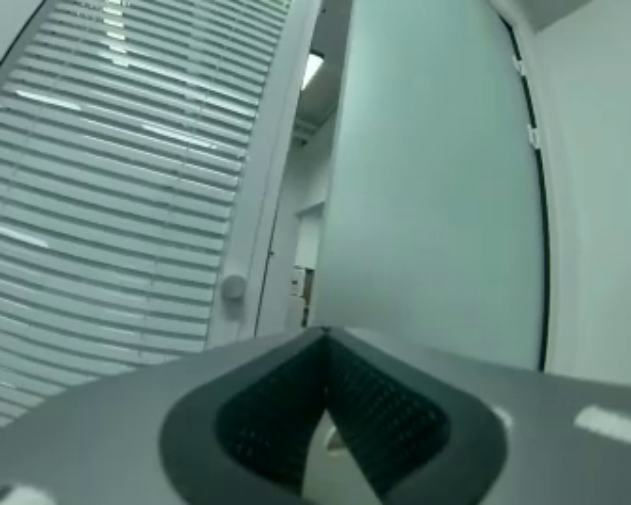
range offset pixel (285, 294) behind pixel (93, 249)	3161 millimetres
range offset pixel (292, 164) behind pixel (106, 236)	3173 millimetres
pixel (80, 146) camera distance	266 millimetres
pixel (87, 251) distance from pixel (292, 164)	3370 millimetres
